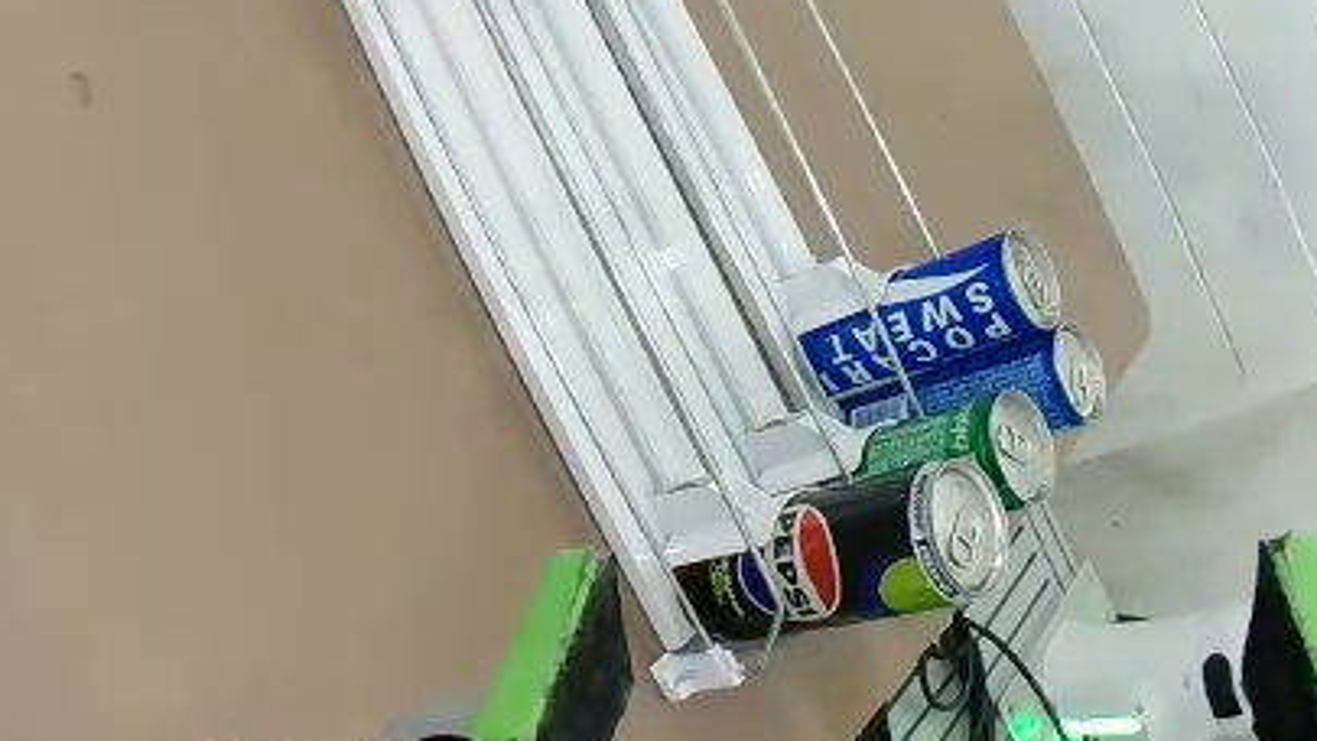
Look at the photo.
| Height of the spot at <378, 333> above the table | 0.0 cm. |
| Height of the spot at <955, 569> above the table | 14.5 cm. |
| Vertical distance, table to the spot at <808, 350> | 2.0 cm. |
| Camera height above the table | 38.1 cm. |
